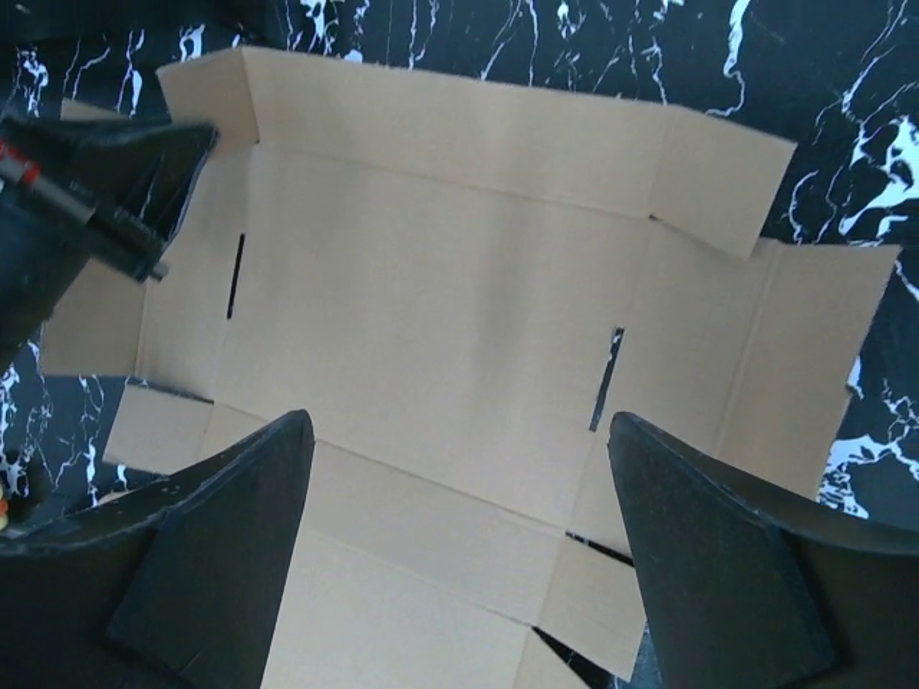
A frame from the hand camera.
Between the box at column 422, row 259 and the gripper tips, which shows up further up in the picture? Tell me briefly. In the picture, the box at column 422, row 259 appears further up.
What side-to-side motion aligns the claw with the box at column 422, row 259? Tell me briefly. My estimate is 23 millimetres to the left.
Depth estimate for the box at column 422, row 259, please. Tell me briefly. The depth is 345 millimetres.
